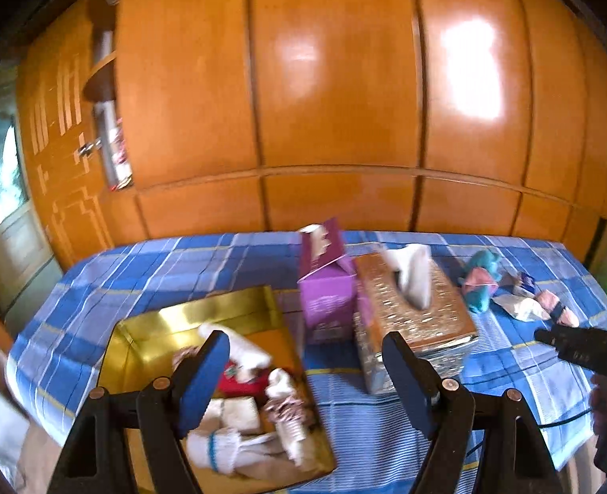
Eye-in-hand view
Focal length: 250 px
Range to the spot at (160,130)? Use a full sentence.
In this image, the depth of the spot at (160,130) is roughly 487mm.

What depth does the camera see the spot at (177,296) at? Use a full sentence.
The camera is separated from the spot at (177,296) by 416mm.

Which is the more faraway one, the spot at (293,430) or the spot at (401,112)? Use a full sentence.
Between the spot at (401,112) and the spot at (293,430), the one that lies farther from the camera is the spot at (401,112).

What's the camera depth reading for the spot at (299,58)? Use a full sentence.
Seen from the camera, the spot at (299,58) lies at a depth of 408mm.

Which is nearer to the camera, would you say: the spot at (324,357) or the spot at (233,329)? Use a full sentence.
Checking the spot at (324,357) against the spot at (233,329), the one with less depth is the spot at (324,357).

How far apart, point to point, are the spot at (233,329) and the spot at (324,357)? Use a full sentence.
Taking depth into account, the spot at (233,329) and the spot at (324,357) are 148mm apart.

